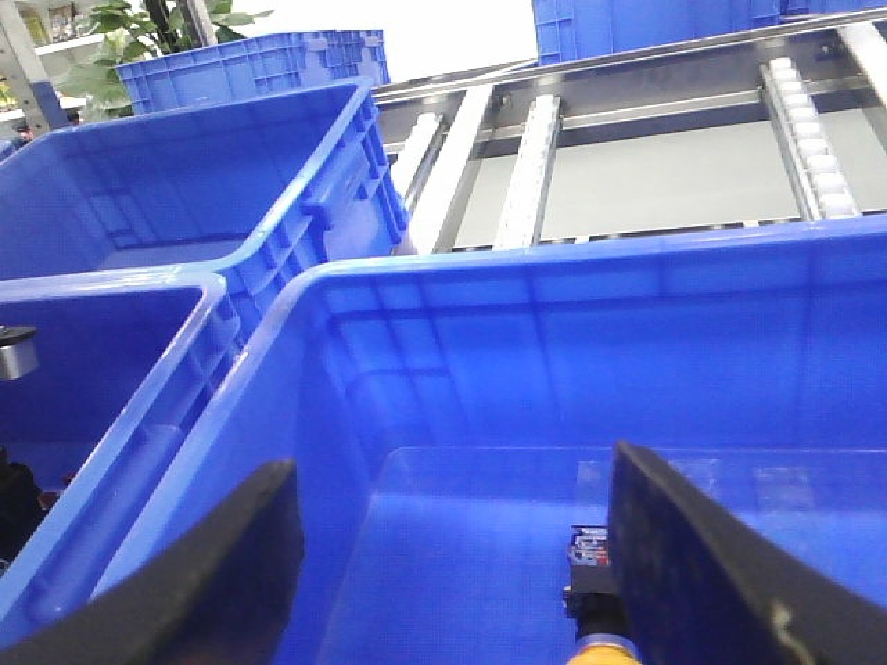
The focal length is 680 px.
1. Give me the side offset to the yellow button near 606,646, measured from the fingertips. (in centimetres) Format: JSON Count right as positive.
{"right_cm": 7.8}
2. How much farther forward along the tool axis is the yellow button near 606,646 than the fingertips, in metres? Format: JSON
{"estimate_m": 0.162}
